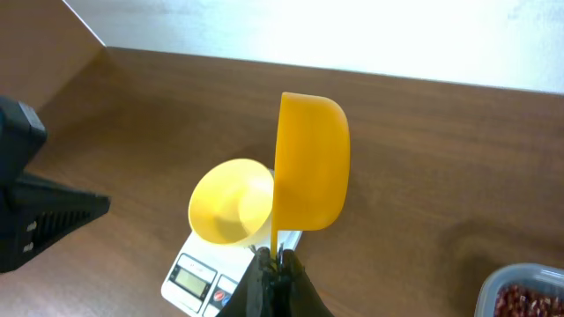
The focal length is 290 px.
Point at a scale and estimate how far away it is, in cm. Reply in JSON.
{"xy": [208, 269], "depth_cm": 38.6}
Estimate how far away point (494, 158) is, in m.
0.384
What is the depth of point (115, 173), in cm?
58.1
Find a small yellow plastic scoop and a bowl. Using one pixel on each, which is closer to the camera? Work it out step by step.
Small yellow plastic scoop: pixel (312, 162), depth ≈ 10.1 cm
Bowl: pixel (230, 207), depth ≈ 40.7 cm
Depths: 10.1 < 40.7
Closer: small yellow plastic scoop
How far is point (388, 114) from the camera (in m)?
0.474
